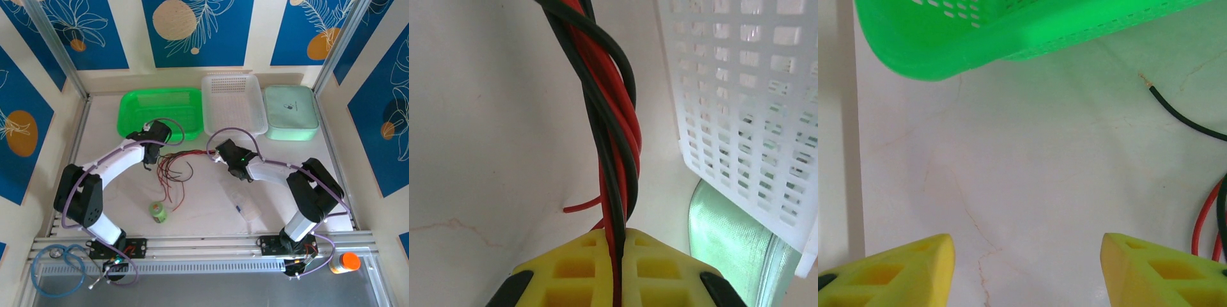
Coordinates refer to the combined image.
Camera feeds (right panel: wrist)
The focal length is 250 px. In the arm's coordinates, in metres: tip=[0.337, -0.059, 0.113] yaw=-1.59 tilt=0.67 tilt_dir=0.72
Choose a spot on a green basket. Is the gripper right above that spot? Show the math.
Green basket: pixel (1009, 32)
Going straight down, the gripper lands at: (1090, 204)
Gap right in the image: about -0.008 m
Gap up in the image: about 0.083 m
Image right, in the arm's axes = (cos(yaw), sin(yaw)) = (cos(-1.59), sin(-1.59)) = (-0.019, -1.000)
Image up, in the arm's axes = (-sin(yaw), cos(yaw)) = (1.000, -0.019)
Move = gap right * image right + gap up * image up = -0.008 * (-0.019, -1.000) + 0.083 * (1.000, -0.019) = (0.083, 0.006) m
New position = tip + move = (0.337, -0.059) + (0.083, 0.006) = (0.420, -0.053) m
Length of the move = sqrt(0.083^2 + 0.006^2) = 0.083 m
Lined up (within 0.02 m)? 0.083 >= 0.02, so no
